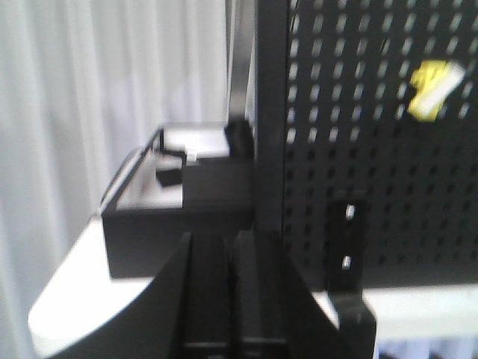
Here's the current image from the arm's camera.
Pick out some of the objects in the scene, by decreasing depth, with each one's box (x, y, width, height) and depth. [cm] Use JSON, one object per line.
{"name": "white curtain", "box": [0, 0, 226, 359], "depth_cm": 97.4}
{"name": "black box", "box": [100, 131, 152, 147], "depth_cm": 32.4}
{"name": "black metal bracket", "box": [326, 200, 50, 159], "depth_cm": 29.4}
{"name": "black pegboard", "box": [283, 0, 195, 288], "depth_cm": 27.8}
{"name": "yellow and white object", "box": [408, 60, 57, 62], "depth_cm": 25.8}

